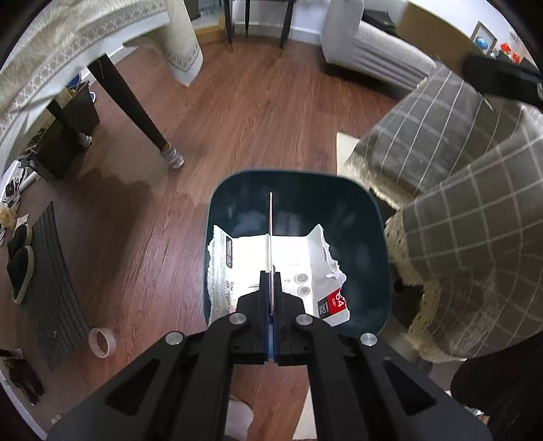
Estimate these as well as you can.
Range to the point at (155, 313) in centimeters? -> Around 43.1 centimetres.
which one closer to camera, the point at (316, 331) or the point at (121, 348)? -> The point at (316, 331), it seems.
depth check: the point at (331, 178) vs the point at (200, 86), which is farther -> That would be the point at (200, 86).
